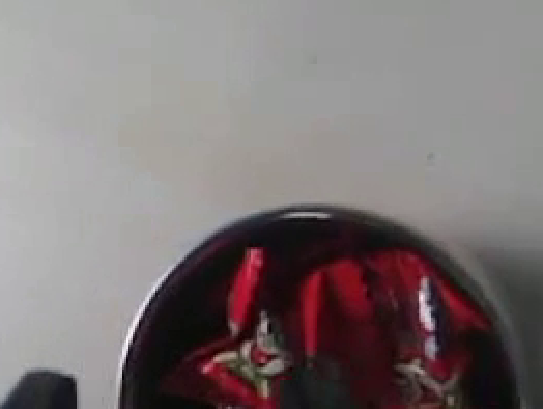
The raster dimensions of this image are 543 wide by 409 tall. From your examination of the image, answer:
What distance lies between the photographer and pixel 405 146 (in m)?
0.24

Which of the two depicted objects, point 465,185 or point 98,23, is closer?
point 465,185

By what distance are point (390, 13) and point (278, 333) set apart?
0.356 feet

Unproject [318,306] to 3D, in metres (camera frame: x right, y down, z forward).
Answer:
(0.007, 0.016, 0.166)

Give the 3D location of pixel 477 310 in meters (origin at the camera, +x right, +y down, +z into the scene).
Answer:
(0.032, 0.016, 0.165)

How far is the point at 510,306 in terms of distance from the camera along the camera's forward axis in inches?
9.27

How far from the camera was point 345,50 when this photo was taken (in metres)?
0.25

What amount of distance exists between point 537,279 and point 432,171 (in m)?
0.03

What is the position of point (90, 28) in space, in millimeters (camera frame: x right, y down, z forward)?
(-48, -47, 265)

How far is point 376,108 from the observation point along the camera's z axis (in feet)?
0.81

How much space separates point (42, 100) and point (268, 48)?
0.06 metres

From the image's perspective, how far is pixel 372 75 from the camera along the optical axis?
0.25m

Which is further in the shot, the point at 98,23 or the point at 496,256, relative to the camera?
the point at 98,23

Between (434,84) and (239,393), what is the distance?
10.5 centimetres

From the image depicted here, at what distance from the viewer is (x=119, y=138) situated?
0.26 metres

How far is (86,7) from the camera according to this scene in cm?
26.6

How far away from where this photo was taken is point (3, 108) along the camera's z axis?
26.8 centimetres

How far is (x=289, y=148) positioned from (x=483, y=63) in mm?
49

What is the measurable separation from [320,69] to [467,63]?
34 mm

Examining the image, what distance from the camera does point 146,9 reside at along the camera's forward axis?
263mm
